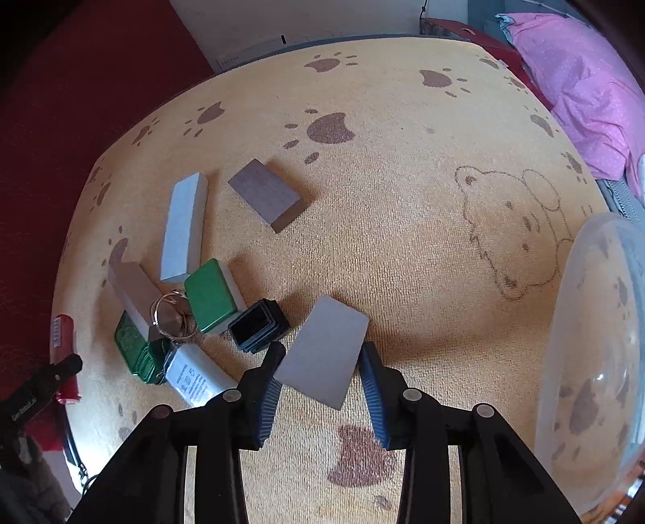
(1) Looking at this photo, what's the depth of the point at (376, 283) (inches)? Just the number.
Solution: 5.4
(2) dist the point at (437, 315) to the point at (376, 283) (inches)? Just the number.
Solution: 1.5
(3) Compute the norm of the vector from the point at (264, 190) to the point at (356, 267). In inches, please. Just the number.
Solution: 3.1
